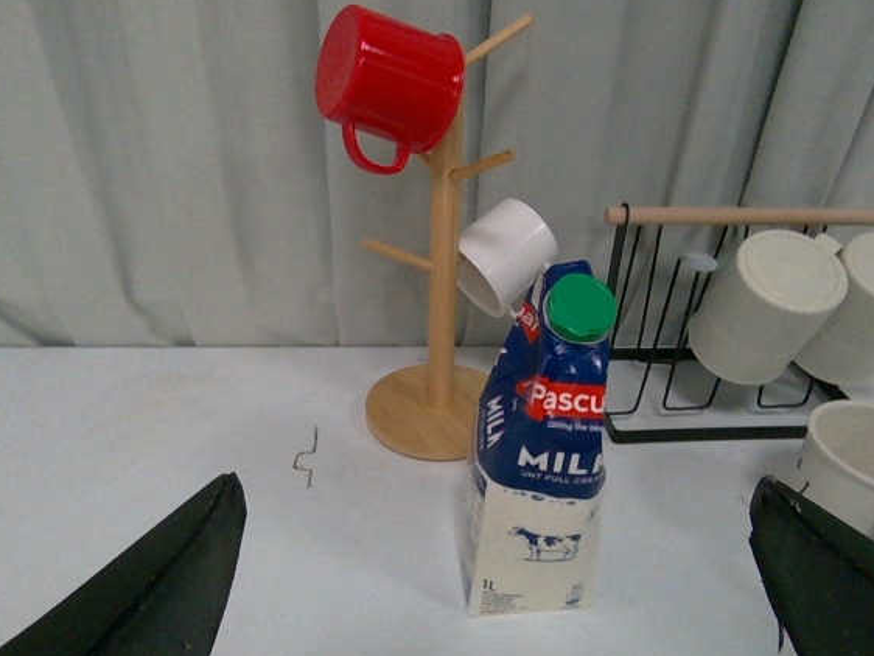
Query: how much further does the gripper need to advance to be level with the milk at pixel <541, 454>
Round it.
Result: 15 cm
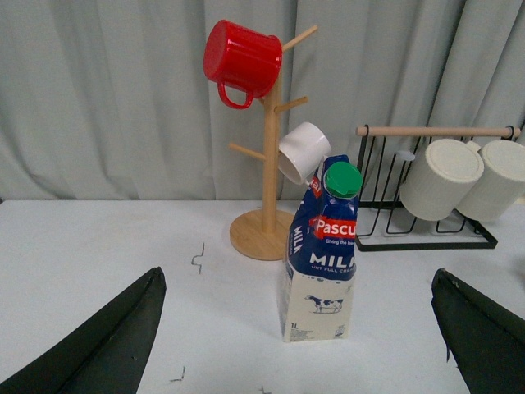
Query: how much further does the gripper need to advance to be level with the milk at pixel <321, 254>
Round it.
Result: 15 cm
